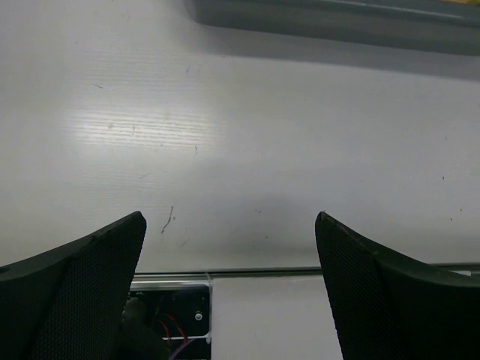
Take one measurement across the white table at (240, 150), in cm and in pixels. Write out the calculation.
Real span ~ 32.0 cm
Opposite edges: (240, 31), (240, 266)
Span in the image = 266 - 31 = 235 px
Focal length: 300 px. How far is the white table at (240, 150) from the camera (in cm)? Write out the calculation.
Depth = focal length * real span / span in the image = 300 * 32.0 / 235 = 40.9 cm
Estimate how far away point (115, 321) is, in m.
0.113
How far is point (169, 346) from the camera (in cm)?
41.1
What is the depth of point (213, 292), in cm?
41.1
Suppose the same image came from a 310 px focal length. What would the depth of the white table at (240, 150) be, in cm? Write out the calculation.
Depth = focal length * real span / span in the image = 310 * 32.0 / 235 = 42.2 cm
